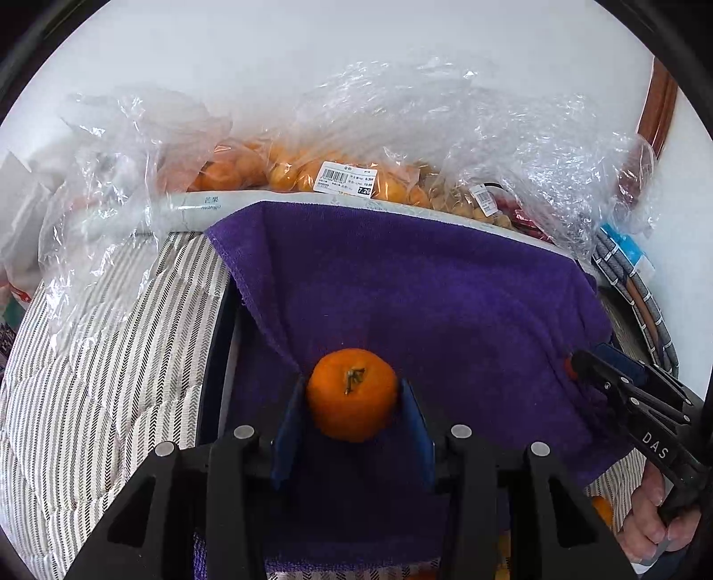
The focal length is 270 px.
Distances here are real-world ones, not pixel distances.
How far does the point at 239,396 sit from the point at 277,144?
25.9 cm

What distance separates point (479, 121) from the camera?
0.814 ft

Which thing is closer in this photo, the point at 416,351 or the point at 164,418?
the point at 164,418

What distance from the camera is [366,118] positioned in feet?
0.820

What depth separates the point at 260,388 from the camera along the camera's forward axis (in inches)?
5.02

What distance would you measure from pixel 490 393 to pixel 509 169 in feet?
0.855

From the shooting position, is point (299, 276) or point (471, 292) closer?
point (299, 276)

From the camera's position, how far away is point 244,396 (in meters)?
0.123

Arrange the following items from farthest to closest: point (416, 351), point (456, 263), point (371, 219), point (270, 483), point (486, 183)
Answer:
point (486, 183) > point (456, 263) > point (371, 219) > point (416, 351) > point (270, 483)

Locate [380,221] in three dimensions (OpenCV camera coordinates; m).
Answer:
(0.021, -0.065, 0.195)

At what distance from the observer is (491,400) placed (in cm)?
14.9

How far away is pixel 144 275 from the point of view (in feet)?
0.541

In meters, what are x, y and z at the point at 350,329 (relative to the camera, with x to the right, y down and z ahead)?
(-0.001, 0.012, 0.163)

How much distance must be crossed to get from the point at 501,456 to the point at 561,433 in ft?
0.447

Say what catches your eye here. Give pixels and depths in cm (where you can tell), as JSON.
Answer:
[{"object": "orange mandarin", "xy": [351, 394], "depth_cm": 10.2}, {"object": "purple towel", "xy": [424, 290], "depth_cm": 19.5}, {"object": "striped quilt", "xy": [112, 357]}]

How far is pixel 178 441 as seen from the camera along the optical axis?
0.353 feet

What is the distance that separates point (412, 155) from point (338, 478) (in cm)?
31.0

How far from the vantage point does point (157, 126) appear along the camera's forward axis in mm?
125
